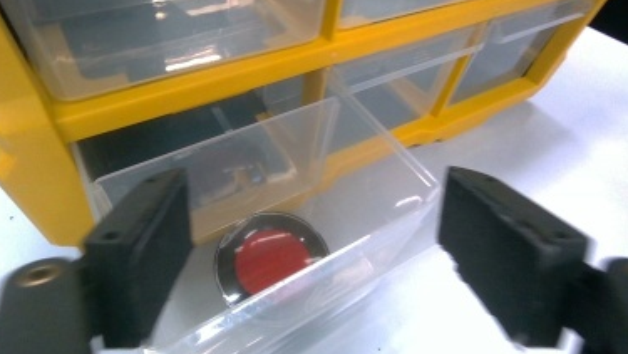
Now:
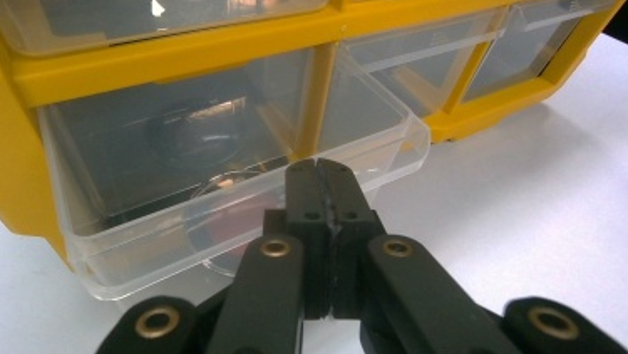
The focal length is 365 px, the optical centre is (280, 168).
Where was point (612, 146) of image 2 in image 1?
[590, 142]
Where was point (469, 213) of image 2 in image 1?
hidden
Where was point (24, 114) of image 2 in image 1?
[64, 150]
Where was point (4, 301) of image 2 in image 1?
hidden
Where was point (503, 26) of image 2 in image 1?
[482, 39]
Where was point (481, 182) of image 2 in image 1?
hidden
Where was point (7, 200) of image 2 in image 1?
[49, 219]
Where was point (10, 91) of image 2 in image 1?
[55, 133]
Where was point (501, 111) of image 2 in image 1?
[486, 112]
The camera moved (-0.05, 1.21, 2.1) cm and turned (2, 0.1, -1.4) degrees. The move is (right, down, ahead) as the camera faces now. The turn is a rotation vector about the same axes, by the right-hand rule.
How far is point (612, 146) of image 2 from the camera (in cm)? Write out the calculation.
In image 1: (590, 142)
Lens distortion: small
Without the rotation = (590, 142) rotated by (-2, -0.1, 1.4) degrees = (589, 162)
Disparity in x = 589 - 612 = -23 px
Pixels from centre = 589 - 280 = 309 px
Depth = (focal length · move right - pixels from centre · move ahead) / disparity = (365 · (-0.05) - 309 · 2.1) / (-23) = (-18.25 - 648.9) / (-23) = -667.15 / (-23) = 29.0 cm
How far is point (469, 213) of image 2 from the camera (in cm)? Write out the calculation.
In image 1: hidden, so can't triangulate
Depth by eye ≈ 23.7 cm
